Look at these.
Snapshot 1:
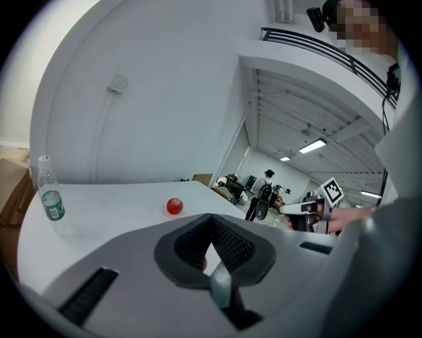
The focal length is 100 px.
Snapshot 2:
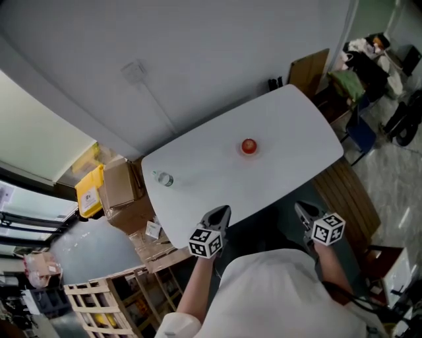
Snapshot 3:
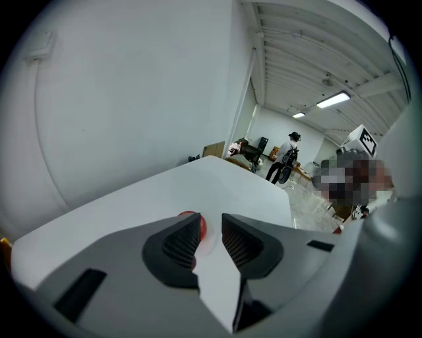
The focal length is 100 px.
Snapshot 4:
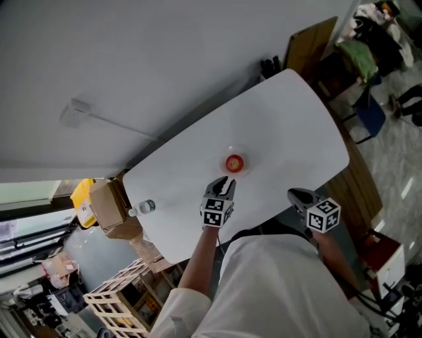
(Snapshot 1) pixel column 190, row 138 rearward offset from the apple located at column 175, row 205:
0.491 m
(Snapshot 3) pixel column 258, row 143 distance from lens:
4.917 m
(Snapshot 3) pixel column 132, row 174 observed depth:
0.415 m
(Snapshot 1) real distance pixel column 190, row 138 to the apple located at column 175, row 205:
0.672 m
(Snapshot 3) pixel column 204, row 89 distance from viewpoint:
0.606 m
